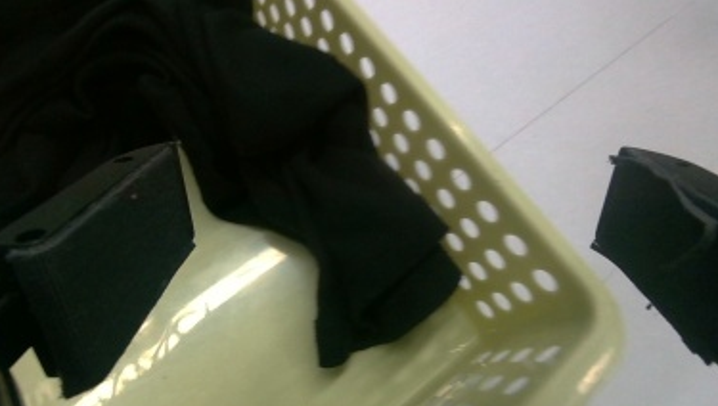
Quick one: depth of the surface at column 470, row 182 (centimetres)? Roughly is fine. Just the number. 15
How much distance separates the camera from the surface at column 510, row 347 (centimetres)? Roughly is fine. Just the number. 16
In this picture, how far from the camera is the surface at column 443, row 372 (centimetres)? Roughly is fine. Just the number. 18
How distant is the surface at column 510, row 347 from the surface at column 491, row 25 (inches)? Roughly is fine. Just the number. 9
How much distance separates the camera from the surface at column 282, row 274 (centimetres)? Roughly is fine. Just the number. 20
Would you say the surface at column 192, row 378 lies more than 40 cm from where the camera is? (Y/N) N
